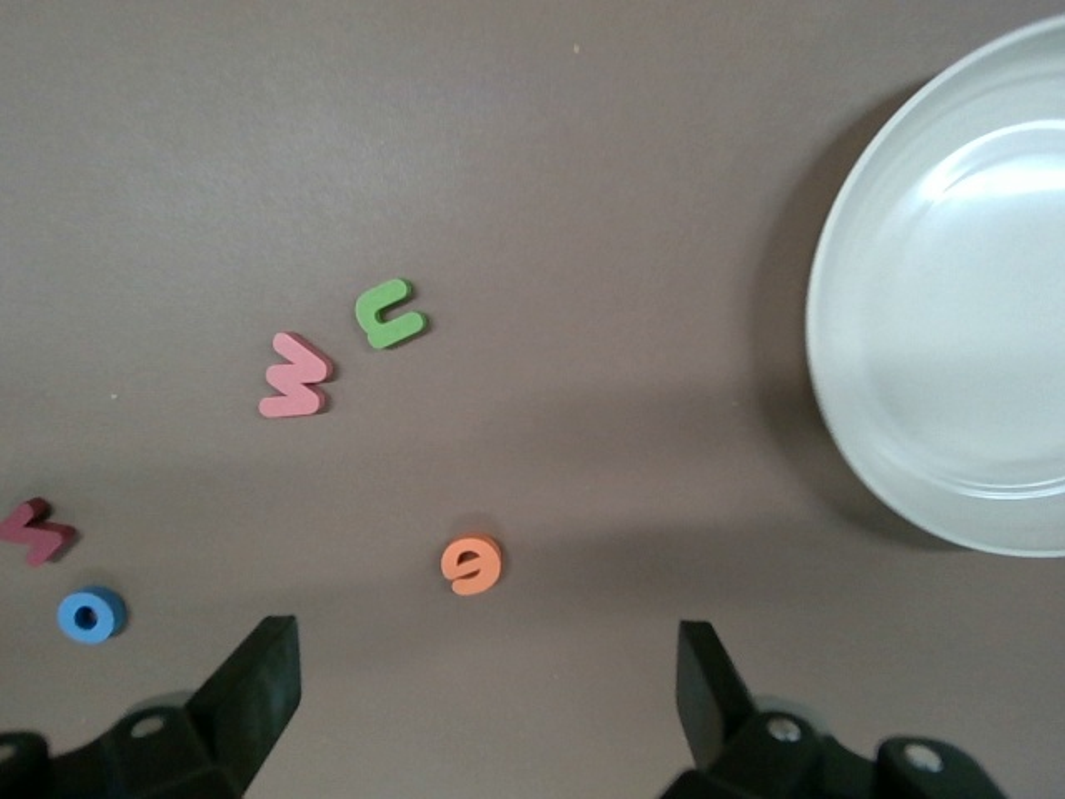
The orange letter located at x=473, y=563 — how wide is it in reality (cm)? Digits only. 2.5
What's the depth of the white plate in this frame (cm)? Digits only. 25.5
